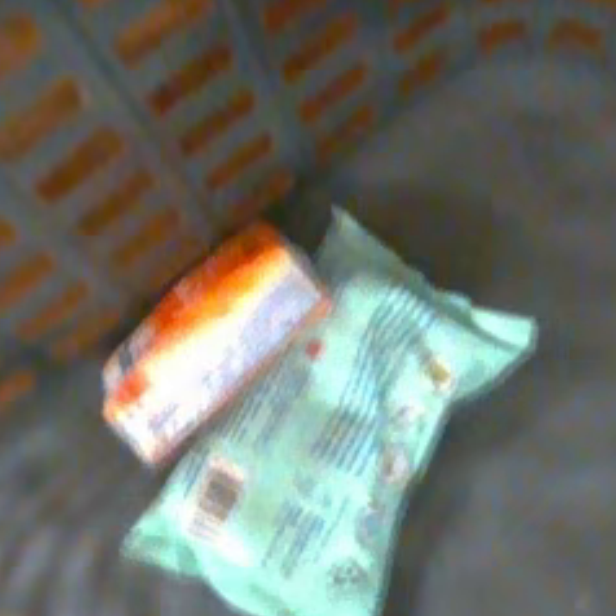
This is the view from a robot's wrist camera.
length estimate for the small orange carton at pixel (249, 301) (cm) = 7.6
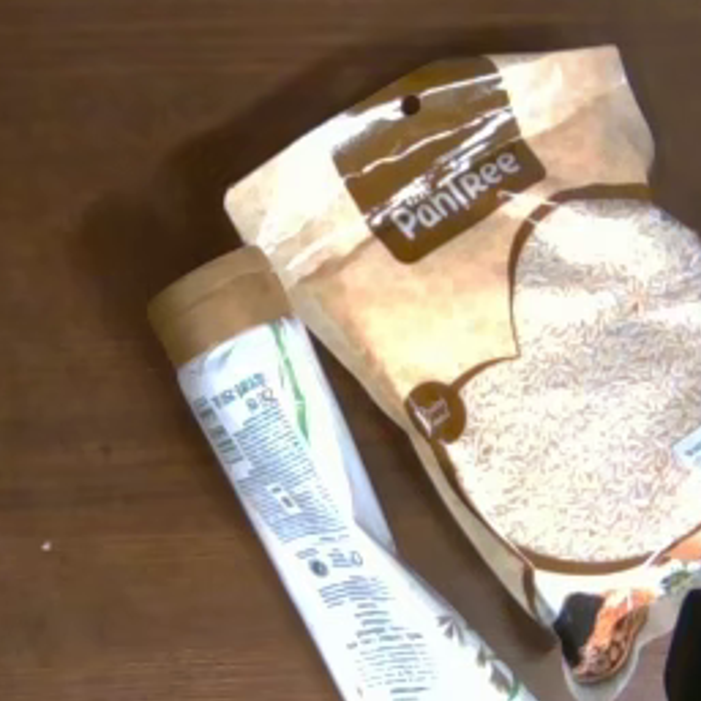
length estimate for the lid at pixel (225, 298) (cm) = 4.5
